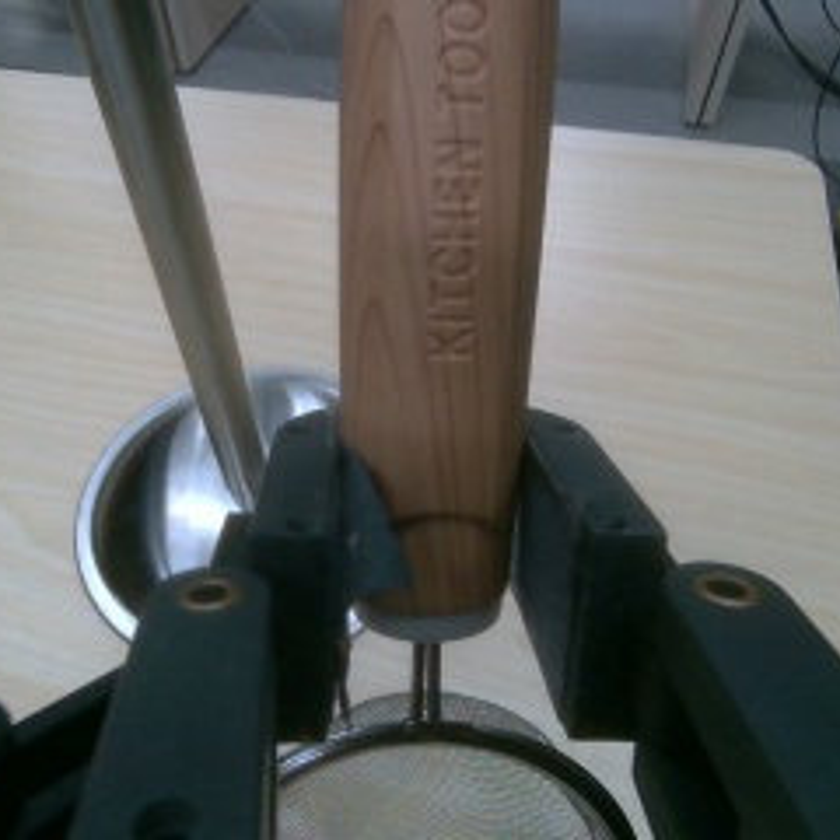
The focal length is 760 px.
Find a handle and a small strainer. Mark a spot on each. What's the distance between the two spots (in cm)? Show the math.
Handle: at (446, 61), depth ≈ 7.9 cm
Small strainer: at (432, 768), depth ≈ 8.6 cm
Offset in the image plane ≈ 7.7 cm
Depth offset = 8.6 − 7.9 = 0.7 cm
Distance = √(offset in the image plane² + depth offset²) = √(7.7² + 0.7²) = 7.7 cm
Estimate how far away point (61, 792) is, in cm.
6.3
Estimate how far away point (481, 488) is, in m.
0.091
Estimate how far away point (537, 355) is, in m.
0.359
